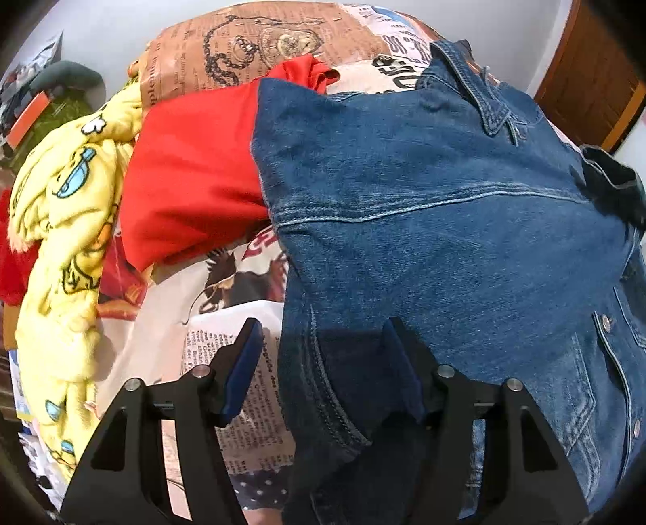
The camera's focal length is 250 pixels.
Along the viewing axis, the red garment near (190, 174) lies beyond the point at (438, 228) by 2 inches.
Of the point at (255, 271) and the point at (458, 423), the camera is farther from the point at (255, 271).
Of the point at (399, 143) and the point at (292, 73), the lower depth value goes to the point at (399, 143).
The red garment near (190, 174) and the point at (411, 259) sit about 7 inches from each other.
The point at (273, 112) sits 5 inches from the camera.
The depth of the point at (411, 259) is 5 inches.
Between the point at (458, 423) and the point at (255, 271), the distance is 5 inches.
